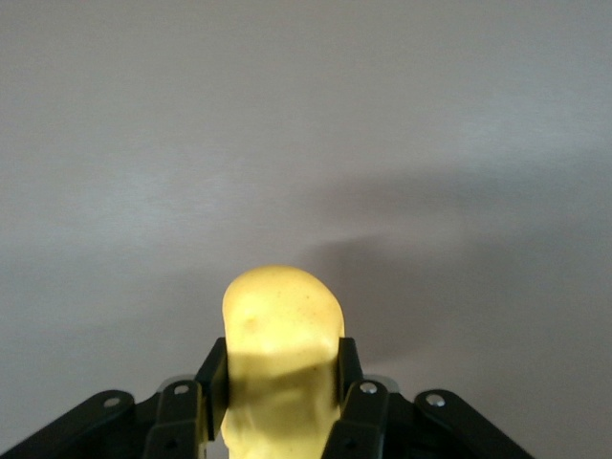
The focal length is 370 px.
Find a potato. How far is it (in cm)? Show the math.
Pixel: (283, 320)
Endpoints: (227, 362), (335, 363)
Size in the image = √((335 - 227)² + (363 - 362)²) = 108 px
Real size ≈ 4.2 cm
Depth = focal length · real size / size in the image = 370 · 4.2 / 108 = 14.4 cm
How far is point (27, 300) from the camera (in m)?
0.273
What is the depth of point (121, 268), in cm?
27.0
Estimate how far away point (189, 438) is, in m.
0.087
